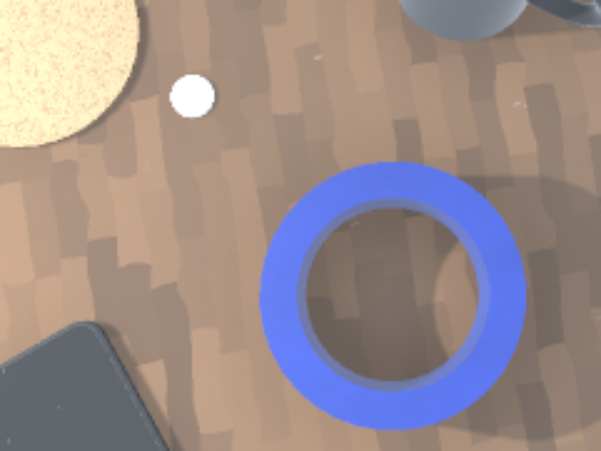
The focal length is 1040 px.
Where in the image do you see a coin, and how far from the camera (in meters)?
(193, 95), 0.469 meters

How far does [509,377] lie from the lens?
452 mm

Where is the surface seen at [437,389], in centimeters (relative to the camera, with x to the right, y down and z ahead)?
(5.4, 6.4, 40.7)

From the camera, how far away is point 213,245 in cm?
46.6

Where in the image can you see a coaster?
[23,36]

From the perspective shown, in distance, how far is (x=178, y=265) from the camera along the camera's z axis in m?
0.467

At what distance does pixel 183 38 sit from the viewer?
47.3 cm

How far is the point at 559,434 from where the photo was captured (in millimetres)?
449

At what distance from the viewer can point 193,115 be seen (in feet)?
1.537

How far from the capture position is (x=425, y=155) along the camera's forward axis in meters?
0.461

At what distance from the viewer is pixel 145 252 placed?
468mm
